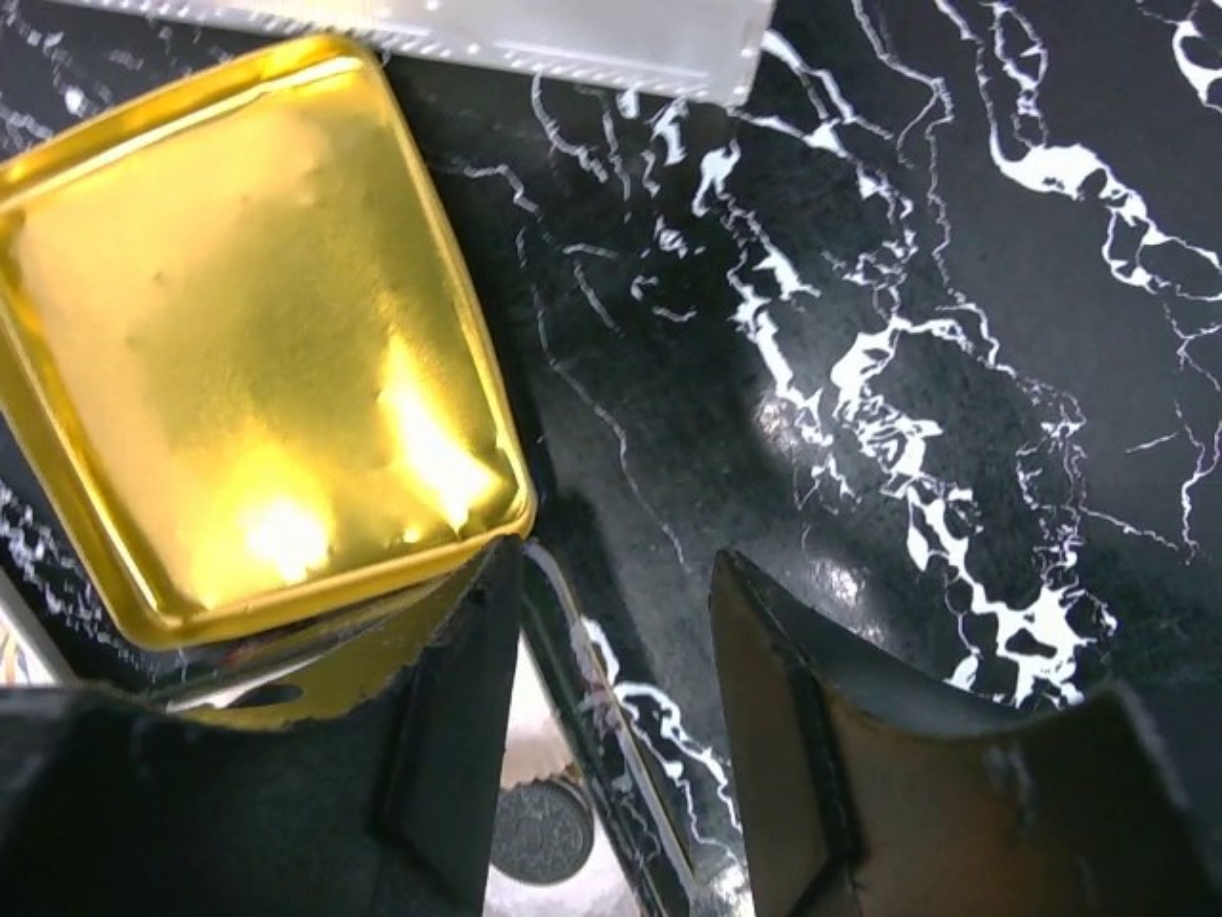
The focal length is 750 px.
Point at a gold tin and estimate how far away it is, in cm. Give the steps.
Pixel: (252, 390)
Endpoints: (142, 97), (336, 606)
Size in the image = √((336 − 142)² + (606 − 97)²) = 545 px
Real size ≈ 18.4 cm
Depth = focal length × real size ÷ size in the image = 750 × 18.4 ÷ 545 = 25.3 cm
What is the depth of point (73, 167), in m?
0.255
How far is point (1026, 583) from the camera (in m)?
0.257
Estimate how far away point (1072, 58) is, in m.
0.219
